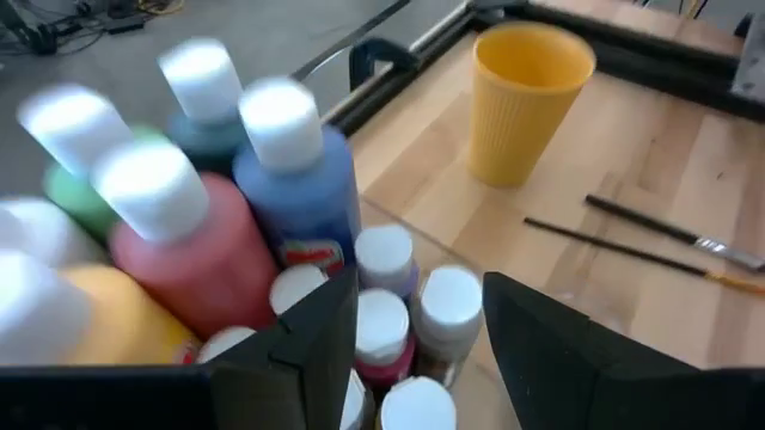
**Please estimate how far the white-capped purple bottle at (293,172) lies ahead of the gripper tips along its pointing axis.
Options: 2.9 centimetres | 5.3 centimetres | 9.7 centimetres**
5.3 centimetres

**Along the approach axis only, how far from the fingertips to the pink bottle at (187,245)?**
3.0 centimetres.

**Before grasping the white-capped purple bottle at (293,172), what lateral and vertical alignment move is needed?
Options: 4.7 centimetres to the left, 2.1 centimetres down | 4.7 centimetres to the right, 2.1 centimetres down | 4.7 centimetres to the left, 2.1 centimetres up | 4.7 centimetres to the right, 2.1 centimetres up**
4.7 centimetres to the left, 2.1 centimetres up

**lateral offset of the pink bottle at (187,245) from the gripper fingers?
Options: 8.2 centimetres to the right | 8.2 centimetres to the left**
8.2 centimetres to the left

